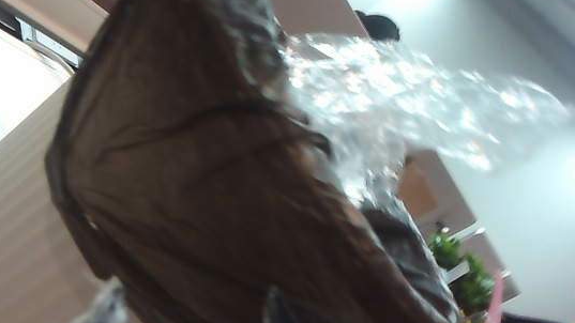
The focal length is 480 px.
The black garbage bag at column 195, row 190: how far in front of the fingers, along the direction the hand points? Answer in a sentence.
In the gripper's forward direction, the gap from the tips to the black garbage bag at column 195, row 190 measures 64 mm.

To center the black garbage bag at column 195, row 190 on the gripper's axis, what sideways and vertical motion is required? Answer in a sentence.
The sideways and vertical offset from the gripper's axis to the black garbage bag at column 195, row 190 is 7 mm left and 23 mm down.

